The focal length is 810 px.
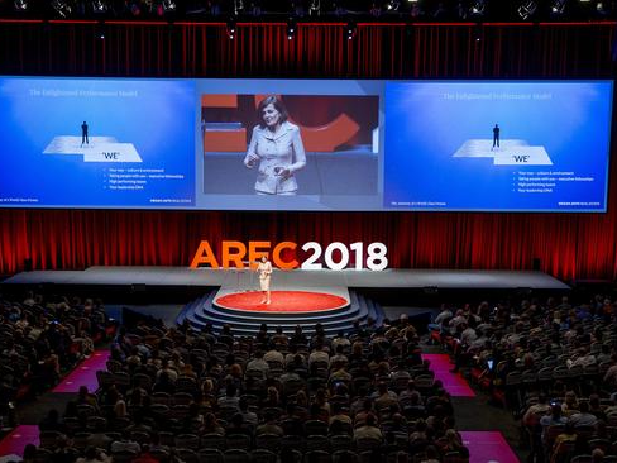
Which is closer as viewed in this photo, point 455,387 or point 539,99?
point 455,387

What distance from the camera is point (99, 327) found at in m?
18.9

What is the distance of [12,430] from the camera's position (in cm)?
1300

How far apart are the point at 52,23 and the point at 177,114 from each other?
493 centimetres

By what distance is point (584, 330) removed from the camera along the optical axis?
16.6m

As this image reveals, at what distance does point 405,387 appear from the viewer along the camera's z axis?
13345 mm

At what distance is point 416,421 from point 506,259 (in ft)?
49.7

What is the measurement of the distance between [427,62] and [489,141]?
323 centimetres

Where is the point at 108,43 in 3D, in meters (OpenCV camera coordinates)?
(-6.04, -5.66, 24.23)

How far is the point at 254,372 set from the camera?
13610 mm

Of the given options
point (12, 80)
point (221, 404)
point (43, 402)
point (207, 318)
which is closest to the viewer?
point (221, 404)

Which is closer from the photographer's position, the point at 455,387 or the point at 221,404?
the point at 221,404

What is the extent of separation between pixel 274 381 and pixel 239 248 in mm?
11480

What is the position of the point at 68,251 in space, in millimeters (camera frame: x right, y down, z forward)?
(-7449, 610, 24974)

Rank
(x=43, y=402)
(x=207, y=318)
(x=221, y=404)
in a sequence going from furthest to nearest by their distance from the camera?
(x=207, y=318) > (x=43, y=402) > (x=221, y=404)

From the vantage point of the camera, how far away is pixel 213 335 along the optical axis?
53.5 ft

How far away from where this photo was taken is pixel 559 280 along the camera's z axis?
23.8m

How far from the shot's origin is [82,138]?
2296 cm

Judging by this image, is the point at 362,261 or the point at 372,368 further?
the point at 362,261

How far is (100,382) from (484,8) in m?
13.4

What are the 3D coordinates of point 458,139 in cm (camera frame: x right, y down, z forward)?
(427, -261, 2312)

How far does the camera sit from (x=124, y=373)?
13.5 metres

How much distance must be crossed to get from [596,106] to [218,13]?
10888 mm
